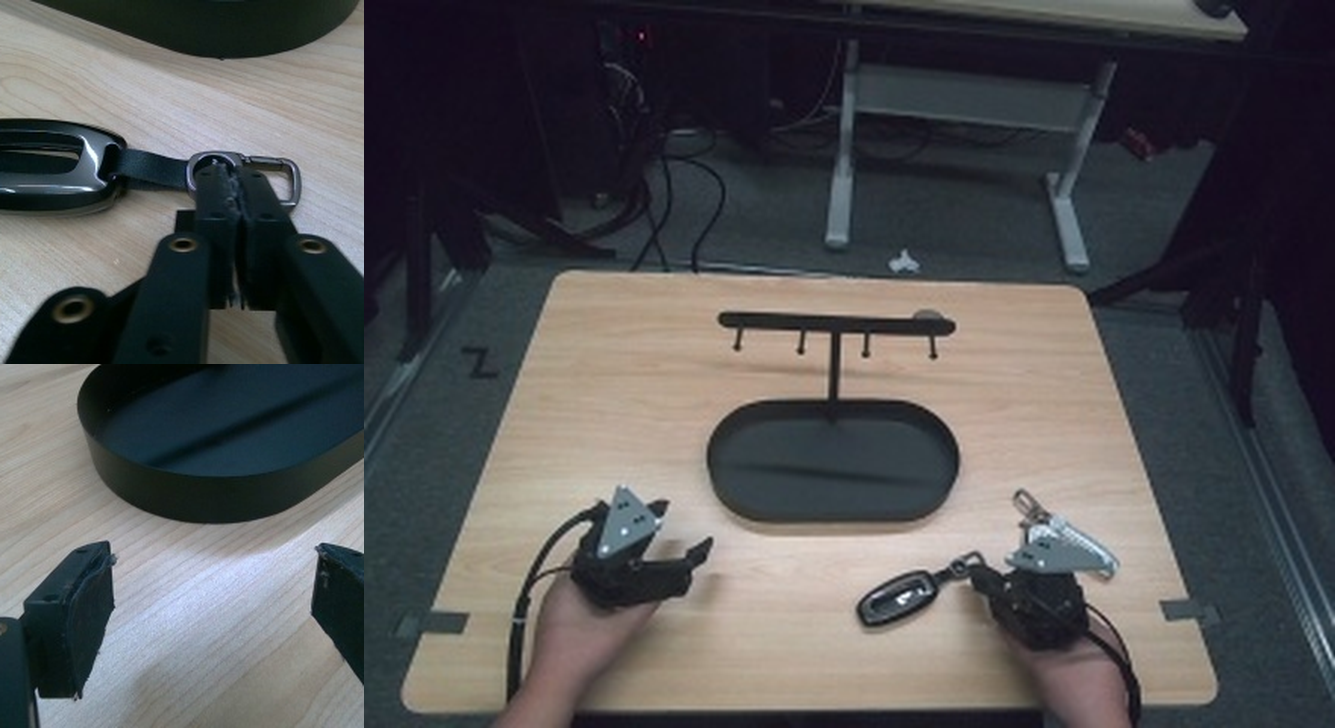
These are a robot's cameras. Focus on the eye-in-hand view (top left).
The camera is separated from the black key fob at (12, 163) by 12.7 cm.
Along the camera's viewing axis, the spot at (41, 181) is 11.8 cm out.
In this image, the depth of the spot at (185, 148) is roughly 14.0 cm.
From the lens, the spot at (102, 226) is about 12.6 cm away.
The spot at (50, 152) lies at roughly 12.9 cm from the camera.
